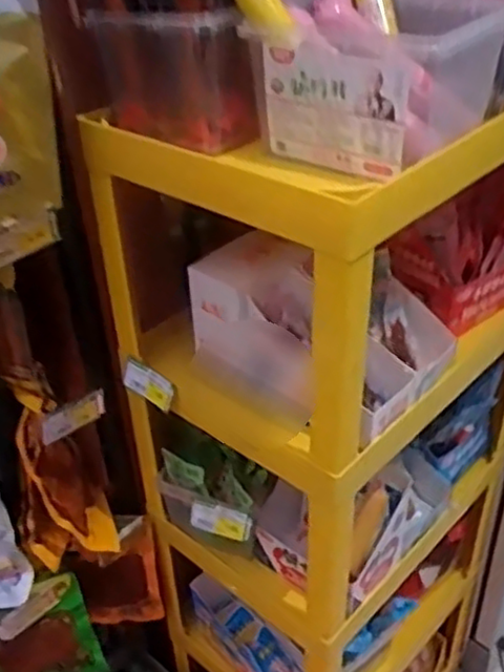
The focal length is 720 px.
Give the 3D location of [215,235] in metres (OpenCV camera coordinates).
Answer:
(-0.051, -0.137, 1.005)

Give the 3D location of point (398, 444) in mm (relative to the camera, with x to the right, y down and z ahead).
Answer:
(161, 121, 803)

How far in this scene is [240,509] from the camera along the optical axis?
95.2 cm

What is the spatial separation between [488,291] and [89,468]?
0.647 m

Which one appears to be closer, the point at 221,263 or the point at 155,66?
the point at 155,66

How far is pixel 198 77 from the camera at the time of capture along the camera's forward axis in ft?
2.225

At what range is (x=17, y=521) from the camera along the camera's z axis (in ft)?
3.072

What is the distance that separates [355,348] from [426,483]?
0.455m

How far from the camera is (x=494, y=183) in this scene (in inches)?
36.13

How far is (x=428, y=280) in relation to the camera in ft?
3.005

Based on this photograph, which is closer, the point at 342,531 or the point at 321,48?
the point at 321,48

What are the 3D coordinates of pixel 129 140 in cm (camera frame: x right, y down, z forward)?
(-12.1, -19.1, 71.7)

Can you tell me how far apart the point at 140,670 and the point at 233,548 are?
508 millimetres

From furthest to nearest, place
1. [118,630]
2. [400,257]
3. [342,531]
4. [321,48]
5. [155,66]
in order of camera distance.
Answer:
1. [118,630]
2. [400,257]
3. [342,531]
4. [155,66]
5. [321,48]

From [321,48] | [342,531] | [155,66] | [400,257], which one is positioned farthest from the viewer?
[400,257]

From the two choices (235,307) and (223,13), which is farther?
(235,307)

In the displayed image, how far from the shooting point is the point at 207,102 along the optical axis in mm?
690

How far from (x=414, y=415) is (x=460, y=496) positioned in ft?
1.244

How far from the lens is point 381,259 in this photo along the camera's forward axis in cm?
87.6

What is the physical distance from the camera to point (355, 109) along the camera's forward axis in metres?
0.617

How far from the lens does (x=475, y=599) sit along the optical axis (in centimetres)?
139.2

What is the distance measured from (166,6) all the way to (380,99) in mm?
215

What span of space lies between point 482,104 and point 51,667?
0.982 metres
